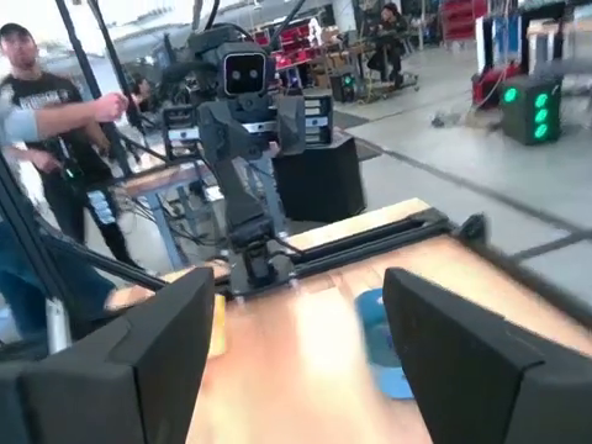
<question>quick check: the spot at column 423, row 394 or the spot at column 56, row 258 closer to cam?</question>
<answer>The spot at column 423, row 394</answer>
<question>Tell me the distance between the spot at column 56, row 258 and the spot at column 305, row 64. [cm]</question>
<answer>About 518.0 centimeters</answer>
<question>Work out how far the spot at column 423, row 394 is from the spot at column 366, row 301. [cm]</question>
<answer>About 50.4 centimeters</answer>
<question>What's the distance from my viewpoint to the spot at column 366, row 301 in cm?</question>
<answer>About 58.1 centimeters</answer>
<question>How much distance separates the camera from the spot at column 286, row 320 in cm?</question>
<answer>About 65.9 centimeters</answer>
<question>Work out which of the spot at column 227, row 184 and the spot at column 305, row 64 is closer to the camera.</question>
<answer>The spot at column 227, row 184</answer>
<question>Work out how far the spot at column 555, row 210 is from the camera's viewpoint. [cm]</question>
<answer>About 241.8 centimeters</answer>
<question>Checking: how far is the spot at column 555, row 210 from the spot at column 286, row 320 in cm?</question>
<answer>About 233.1 centimeters</answer>
